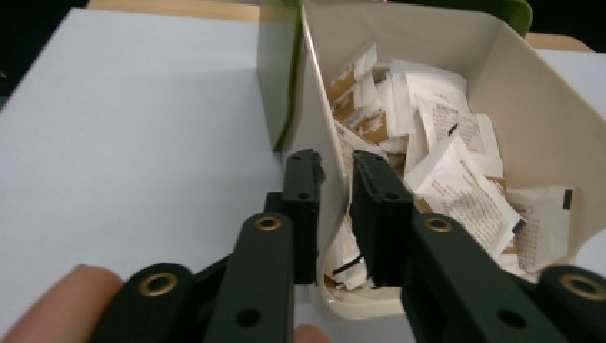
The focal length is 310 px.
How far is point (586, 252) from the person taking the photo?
234 millimetres

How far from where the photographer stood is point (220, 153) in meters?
0.238

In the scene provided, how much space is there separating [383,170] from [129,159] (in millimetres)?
197

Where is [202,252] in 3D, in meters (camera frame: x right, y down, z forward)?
(-0.061, 0.049, 0.187)

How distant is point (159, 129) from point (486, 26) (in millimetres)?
240

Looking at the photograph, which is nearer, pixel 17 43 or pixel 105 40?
pixel 105 40

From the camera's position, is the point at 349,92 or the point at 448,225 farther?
the point at 349,92

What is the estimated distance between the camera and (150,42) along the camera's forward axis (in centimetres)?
31.4

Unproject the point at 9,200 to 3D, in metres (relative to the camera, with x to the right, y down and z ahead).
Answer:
(-0.180, 0.018, 0.188)

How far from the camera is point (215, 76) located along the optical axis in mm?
295

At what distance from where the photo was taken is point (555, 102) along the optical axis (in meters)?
0.161

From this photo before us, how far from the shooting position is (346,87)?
0.168 meters

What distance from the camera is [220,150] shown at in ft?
0.786

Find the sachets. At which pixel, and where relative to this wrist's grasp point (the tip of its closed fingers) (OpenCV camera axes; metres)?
(459, 177), offset (0.070, -0.004, 0.043)

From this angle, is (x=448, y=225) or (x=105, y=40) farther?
(x=105, y=40)

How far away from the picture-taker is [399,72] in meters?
0.192

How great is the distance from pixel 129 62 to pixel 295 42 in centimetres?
21.0

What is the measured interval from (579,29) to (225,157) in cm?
140.8
